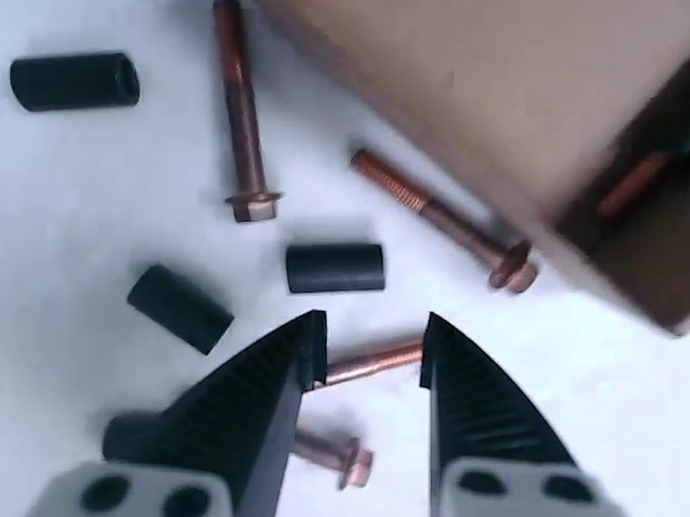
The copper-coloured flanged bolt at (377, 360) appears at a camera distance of 18.1 centimeters.
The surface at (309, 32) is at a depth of 13.1 centimeters.
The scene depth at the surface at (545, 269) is 18.1 centimeters.
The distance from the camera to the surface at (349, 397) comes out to 19.2 centimeters.
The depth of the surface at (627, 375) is 18.9 centimeters.
